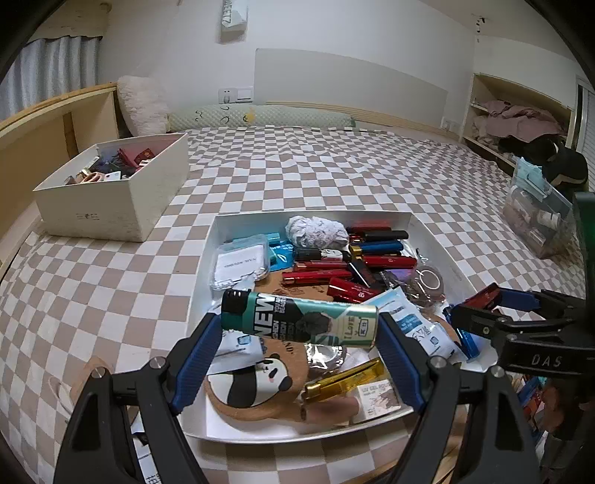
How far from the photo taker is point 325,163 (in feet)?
1.912

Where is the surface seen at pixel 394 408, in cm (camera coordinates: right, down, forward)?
(8.1, 12.7, 14.6)

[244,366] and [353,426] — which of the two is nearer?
[353,426]

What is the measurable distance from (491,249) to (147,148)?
2.706ft

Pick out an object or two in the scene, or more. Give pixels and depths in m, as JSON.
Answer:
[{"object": "teal printed tube", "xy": [298, 322], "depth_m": 0.103}, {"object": "taller white box", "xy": [112, 201], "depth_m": 0.260}, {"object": "shallow white tray", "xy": [208, 261], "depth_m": 0.259}, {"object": "red lighter", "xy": [483, 296], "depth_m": 0.145}]

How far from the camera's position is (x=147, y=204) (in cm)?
31.3

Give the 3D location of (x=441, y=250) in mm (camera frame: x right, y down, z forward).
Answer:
(206, -7, 277)

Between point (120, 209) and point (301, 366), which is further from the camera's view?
point (120, 209)

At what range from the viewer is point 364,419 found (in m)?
0.138

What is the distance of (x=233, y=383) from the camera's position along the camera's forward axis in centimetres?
16.3

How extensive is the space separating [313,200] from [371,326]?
0.364m

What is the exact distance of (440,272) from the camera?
278mm

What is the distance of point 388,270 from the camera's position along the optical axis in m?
0.280

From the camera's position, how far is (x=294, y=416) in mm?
141

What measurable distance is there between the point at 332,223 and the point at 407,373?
25.5cm

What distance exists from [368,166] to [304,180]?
0.765 ft

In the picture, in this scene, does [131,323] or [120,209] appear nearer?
[131,323]

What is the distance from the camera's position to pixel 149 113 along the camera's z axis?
0.634 metres
